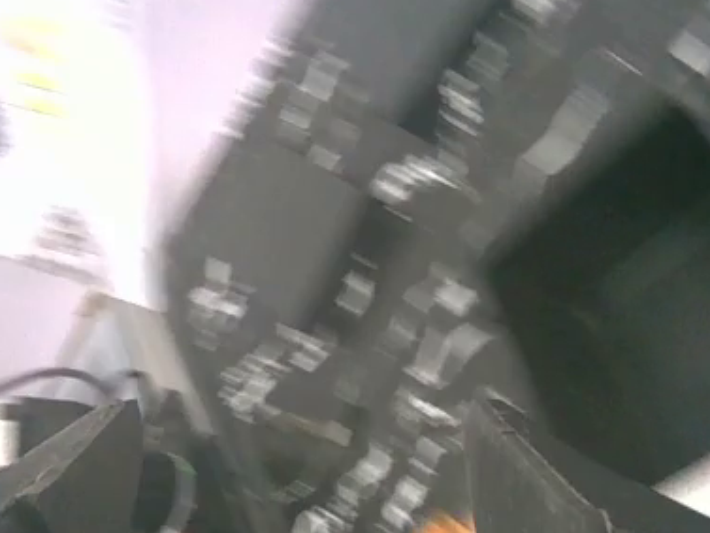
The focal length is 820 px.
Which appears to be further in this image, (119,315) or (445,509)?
(119,315)

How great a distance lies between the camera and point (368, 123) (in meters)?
0.586

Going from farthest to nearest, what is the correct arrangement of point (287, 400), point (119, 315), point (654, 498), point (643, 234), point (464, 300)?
point (119, 315) → point (287, 400) → point (464, 300) → point (643, 234) → point (654, 498)

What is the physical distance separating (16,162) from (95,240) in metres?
0.024

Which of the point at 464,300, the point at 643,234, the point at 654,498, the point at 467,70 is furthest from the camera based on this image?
the point at 467,70

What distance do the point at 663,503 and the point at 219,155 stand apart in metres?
0.691

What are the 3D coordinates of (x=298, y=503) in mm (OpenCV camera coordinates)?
(-36, 150, 509)

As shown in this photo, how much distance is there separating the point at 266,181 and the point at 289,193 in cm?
3.5

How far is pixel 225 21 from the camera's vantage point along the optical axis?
0.753 meters

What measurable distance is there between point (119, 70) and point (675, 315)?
0.282 m

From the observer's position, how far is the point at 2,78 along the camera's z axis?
167 millimetres

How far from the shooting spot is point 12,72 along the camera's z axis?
0.166m

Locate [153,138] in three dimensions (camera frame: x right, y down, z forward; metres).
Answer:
(-0.195, -0.123, 0.785)

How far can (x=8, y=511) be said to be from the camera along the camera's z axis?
8.7cm

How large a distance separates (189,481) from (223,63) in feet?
1.301

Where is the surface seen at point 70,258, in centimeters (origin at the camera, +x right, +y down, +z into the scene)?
(-6.5, -0.2, 18.5)

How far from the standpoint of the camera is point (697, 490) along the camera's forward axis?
0.274 m

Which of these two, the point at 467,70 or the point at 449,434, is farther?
the point at 467,70

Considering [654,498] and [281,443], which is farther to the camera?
[281,443]

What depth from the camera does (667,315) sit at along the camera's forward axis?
36.4cm

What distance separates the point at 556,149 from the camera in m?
0.448

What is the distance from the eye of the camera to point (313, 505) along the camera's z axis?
0.498 metres

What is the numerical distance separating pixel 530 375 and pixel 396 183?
243 millimetres
